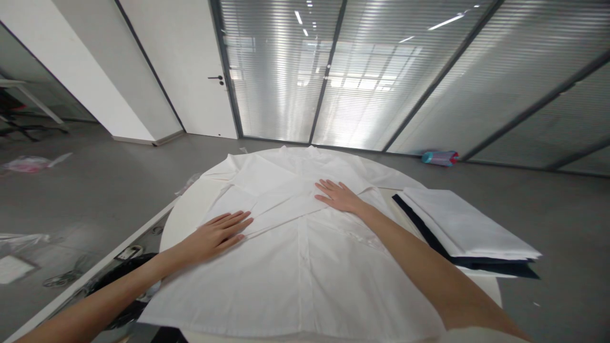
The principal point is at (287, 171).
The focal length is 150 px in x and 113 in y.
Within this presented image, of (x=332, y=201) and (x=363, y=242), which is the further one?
(x=332, y=201)

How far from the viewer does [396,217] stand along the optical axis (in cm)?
41.2

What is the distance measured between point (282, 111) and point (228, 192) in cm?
403.1

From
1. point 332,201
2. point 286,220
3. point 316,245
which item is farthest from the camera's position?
point 332,201

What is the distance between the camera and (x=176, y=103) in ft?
6.749

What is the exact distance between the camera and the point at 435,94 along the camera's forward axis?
85.52 inches

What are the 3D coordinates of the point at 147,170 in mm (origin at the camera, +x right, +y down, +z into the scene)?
(-1605, -11, 1733)

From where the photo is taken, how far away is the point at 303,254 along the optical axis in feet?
1.032

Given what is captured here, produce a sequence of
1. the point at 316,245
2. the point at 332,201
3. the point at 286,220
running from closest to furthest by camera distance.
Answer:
the point at 316,245, the point at 286,220, the point at 332,201

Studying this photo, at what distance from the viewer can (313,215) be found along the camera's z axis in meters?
0.399

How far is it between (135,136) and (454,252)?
3066 millimetres

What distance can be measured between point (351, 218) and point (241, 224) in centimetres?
27.9

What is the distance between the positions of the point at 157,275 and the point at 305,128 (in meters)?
3.173

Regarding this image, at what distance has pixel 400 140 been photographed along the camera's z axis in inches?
87.29

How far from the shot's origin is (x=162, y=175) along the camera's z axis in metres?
1.733

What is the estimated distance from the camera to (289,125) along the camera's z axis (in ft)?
16.094

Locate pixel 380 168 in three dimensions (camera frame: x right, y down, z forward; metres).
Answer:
(0.381, -0.019, 0.619)

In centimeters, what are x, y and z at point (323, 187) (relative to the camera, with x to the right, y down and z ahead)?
(11.7, 6.8, 49.6)

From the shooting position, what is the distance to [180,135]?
241.7cm

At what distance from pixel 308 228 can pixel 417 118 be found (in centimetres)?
283.7

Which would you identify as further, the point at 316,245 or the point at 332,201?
the point at 332,201

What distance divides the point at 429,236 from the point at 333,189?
0.251 meters
